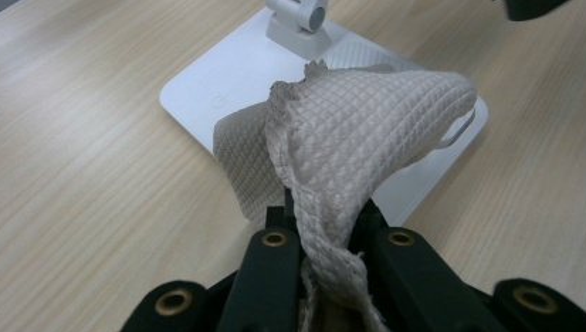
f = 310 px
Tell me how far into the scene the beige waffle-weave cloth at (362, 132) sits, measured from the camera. Depth: 0.084 m.
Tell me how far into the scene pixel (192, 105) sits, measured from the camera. Depth: 0.194 m.
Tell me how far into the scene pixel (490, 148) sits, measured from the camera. Depth: 0.172 m.
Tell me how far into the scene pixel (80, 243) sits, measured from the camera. Depth: 0.172 m.
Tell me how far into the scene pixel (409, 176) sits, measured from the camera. Depth: 0.151 m.
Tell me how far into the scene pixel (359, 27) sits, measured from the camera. Depth: 0.234 m.
